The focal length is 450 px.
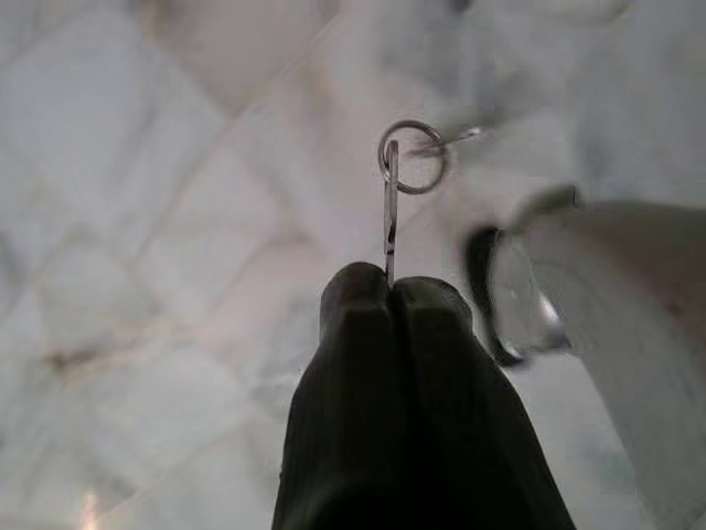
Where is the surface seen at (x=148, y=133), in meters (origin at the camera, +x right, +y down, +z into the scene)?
(-0.325, -0.208, 0.700)

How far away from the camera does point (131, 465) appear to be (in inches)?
33.13

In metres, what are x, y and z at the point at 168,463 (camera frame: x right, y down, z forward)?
(-0.346, 0.366, 0.825)

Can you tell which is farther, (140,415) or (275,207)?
(140,415)

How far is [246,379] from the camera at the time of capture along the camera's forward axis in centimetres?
73.7

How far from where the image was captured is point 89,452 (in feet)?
2.802

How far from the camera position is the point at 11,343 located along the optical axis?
0.849 m

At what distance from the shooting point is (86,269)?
0.784 meters

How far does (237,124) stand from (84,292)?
42.1 cm

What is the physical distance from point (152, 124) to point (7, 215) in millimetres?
371

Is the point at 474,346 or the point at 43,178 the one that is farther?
the point at 43,178

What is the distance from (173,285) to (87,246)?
0.616ft

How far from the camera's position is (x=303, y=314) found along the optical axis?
688mm

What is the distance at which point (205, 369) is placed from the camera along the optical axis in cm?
75.4

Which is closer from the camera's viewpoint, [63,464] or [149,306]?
[149,306]

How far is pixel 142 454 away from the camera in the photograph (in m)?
0.833

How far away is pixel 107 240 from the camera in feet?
2.494

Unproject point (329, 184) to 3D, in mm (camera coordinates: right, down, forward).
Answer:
(-38, -116, 650)

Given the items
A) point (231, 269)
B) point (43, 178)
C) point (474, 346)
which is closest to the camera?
point (474, 346)

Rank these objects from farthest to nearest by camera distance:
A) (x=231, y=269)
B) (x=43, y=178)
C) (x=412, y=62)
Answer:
(x=43, y=178) > (x=231, y=269) > (x=412, y=62)

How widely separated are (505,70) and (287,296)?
443mm

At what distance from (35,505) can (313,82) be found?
983mm

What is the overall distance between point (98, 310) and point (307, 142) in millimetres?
485
